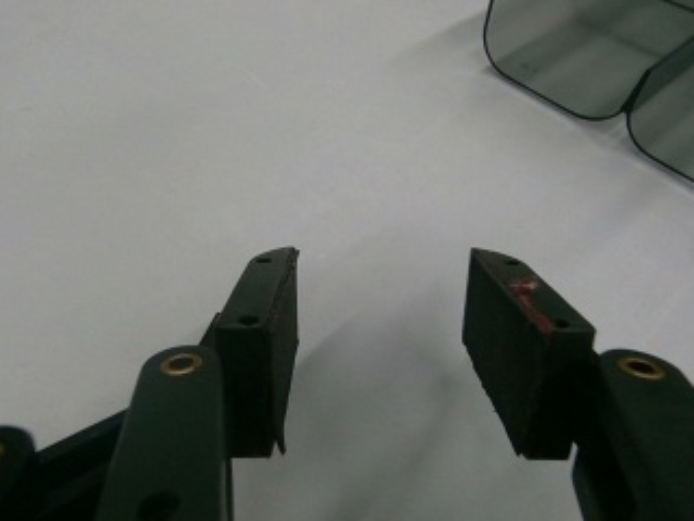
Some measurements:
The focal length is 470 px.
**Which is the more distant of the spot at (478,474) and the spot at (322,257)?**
the spot at (322,257)

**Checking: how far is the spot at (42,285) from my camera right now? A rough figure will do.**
0.15 meters

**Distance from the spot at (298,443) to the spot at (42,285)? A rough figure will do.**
0.10 meters

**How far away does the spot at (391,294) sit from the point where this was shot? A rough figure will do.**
0.17 meters

